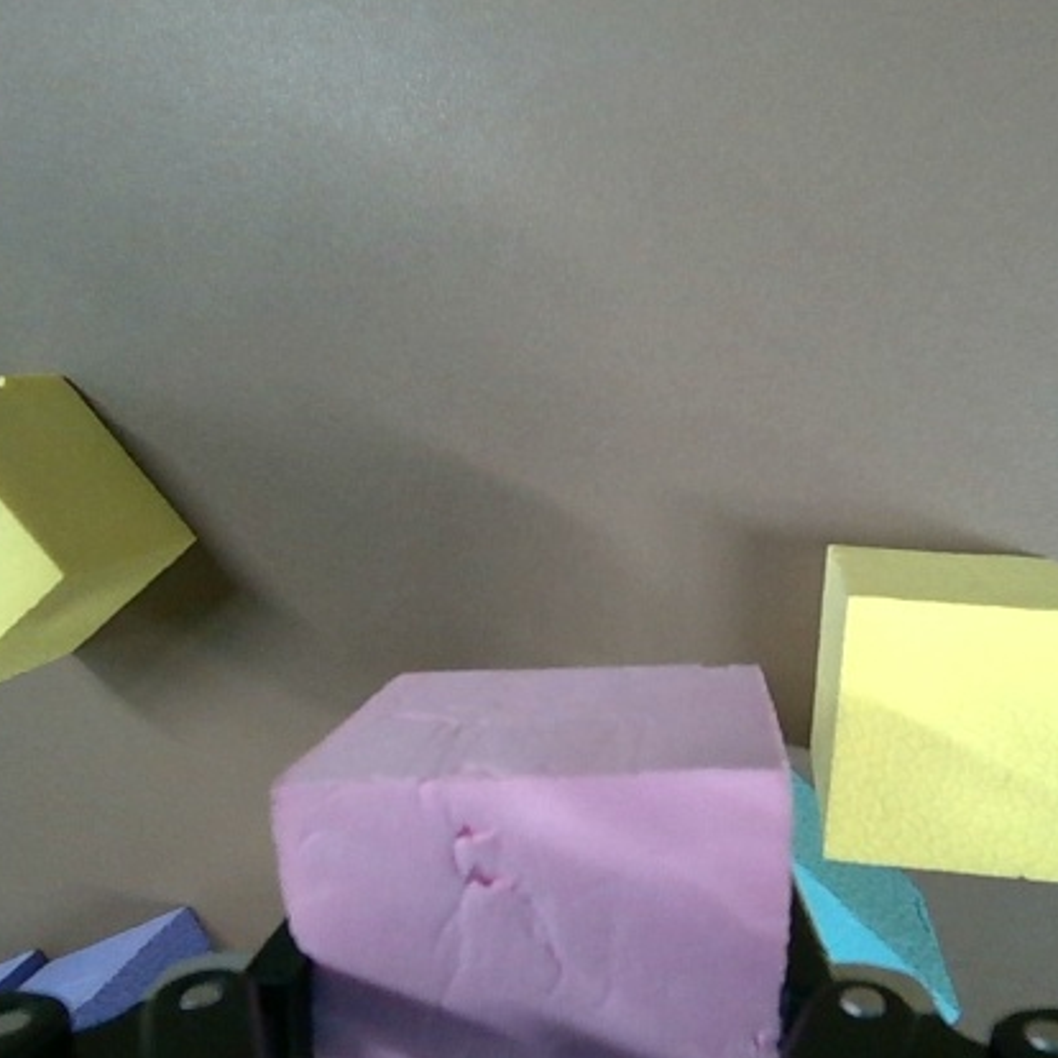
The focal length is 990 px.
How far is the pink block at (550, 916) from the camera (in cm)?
11.8
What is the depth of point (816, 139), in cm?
25.0
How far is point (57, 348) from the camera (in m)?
0.29
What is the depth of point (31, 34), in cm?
27.4
